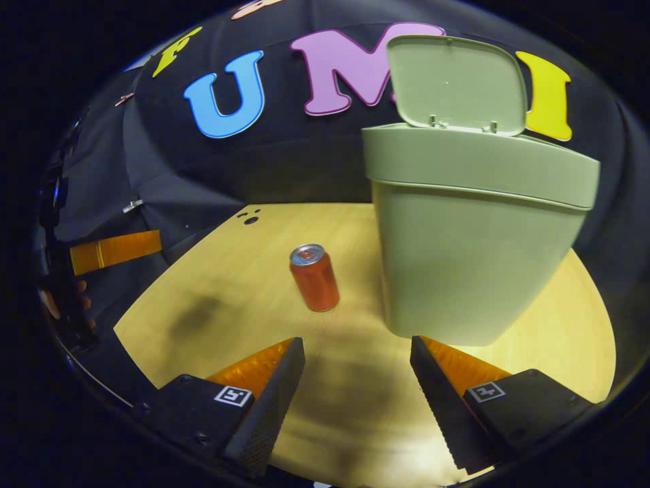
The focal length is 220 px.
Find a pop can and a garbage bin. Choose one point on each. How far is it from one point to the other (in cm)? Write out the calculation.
Pop can: at (314, 277), depth ~ 30.0 cm
Garbage bin: at (462, 237), depth ~ 15.1 cm
Offset in the image plane ~ 14.8 cm
Depth offset = 30.0 - 15.1 = 14.9 cm
Straight-line distance = sqrt(offset in the image plane**2 + depth offset**2) = sqrt(14.8**2 + 14.9**2) = 21.0 cm
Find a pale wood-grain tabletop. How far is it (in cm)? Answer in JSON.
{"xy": [246, 299], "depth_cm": 39.0}
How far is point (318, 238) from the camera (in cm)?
54.2
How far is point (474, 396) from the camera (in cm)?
5.9
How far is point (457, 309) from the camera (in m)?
0.204
